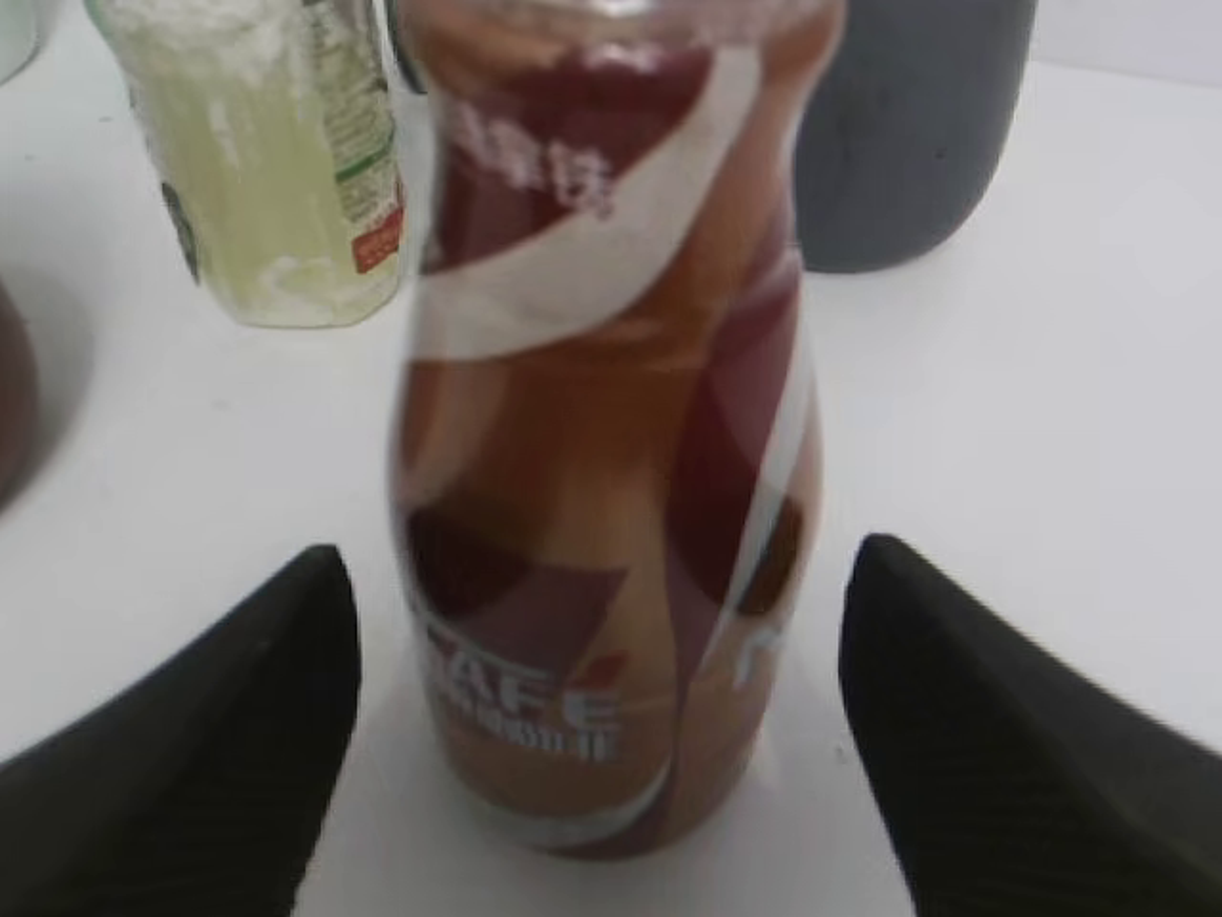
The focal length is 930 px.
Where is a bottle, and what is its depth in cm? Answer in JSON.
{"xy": [260, 96], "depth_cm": 18.9}
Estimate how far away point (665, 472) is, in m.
0.090
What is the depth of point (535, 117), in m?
0.070
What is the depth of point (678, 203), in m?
0.075
